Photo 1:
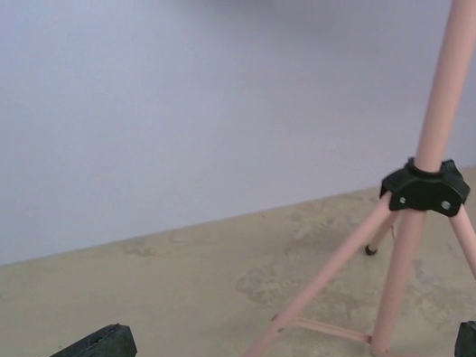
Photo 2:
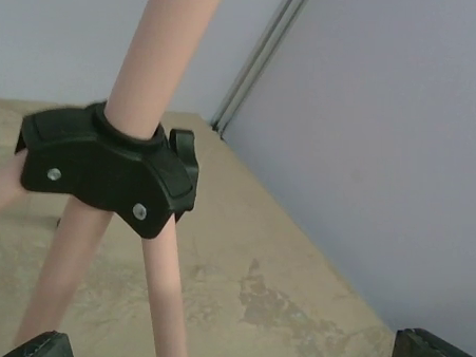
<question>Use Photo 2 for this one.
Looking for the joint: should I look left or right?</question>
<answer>Left</answer>
